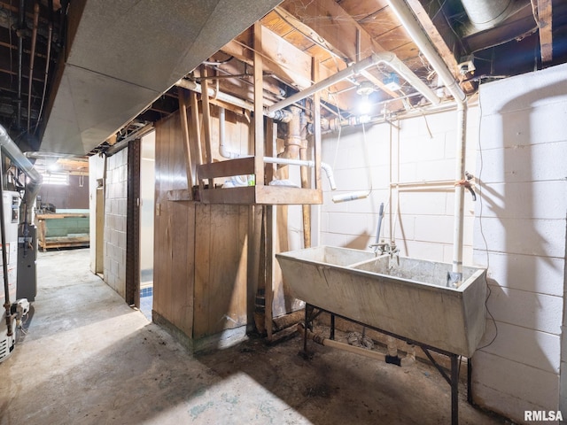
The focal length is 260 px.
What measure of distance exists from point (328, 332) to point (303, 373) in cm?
77

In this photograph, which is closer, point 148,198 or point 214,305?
point 214,305

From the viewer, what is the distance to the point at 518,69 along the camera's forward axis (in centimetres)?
177

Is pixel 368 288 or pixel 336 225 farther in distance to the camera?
pixel 336 225

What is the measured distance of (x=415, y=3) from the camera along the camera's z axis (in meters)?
1.11

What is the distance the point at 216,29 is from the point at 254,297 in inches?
93.9

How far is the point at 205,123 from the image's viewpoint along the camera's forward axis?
198cm

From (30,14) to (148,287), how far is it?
357cm

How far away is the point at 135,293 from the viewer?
3465mm

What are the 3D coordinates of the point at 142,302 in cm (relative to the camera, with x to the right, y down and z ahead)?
(-200, 127, 369)

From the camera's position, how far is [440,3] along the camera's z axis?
56.6 inches

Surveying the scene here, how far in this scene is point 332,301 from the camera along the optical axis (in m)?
1.96

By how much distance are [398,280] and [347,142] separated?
179 centimetres

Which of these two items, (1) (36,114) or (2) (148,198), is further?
(2) (148,198)

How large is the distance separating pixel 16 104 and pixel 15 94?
30cm

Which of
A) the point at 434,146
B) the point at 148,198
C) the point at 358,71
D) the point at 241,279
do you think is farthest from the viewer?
the point at 148,198

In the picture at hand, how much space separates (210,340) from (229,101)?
2.17 m

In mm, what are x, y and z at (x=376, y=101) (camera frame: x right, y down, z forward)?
(882, -1049, 2465)

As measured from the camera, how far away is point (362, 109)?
7.76ft

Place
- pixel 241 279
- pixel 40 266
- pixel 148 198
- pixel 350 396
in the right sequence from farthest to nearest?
pixel 40 266 → pixel 148 198 → pixel 241 279 → pixel 350 396

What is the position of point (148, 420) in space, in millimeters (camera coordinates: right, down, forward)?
(-839, 1290, 1622)

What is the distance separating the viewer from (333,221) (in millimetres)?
2986

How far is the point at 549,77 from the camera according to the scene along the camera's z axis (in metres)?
1.58
